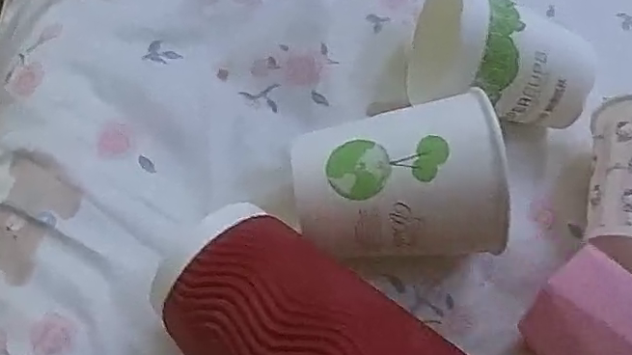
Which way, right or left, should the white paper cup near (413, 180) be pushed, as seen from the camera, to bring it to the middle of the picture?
left
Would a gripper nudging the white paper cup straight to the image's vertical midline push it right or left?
left
